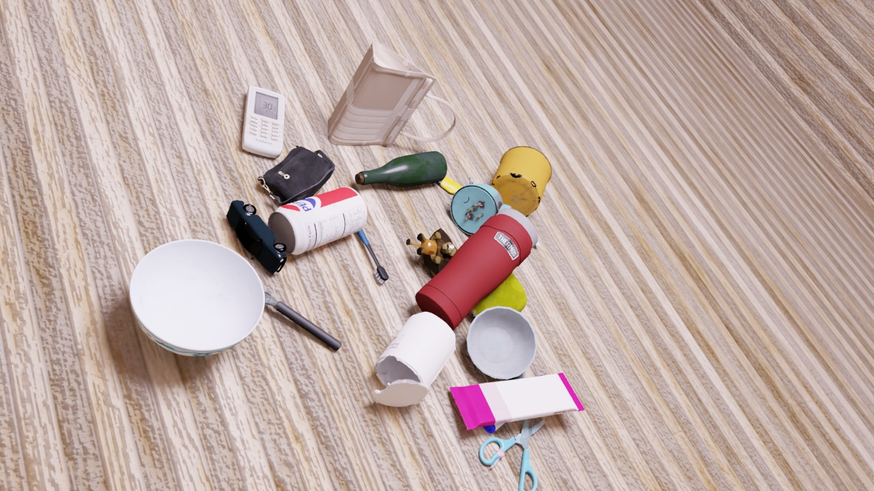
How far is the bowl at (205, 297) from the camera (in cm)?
72.4
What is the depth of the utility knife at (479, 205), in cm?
113.6
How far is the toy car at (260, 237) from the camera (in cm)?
84.0
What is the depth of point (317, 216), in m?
0.859
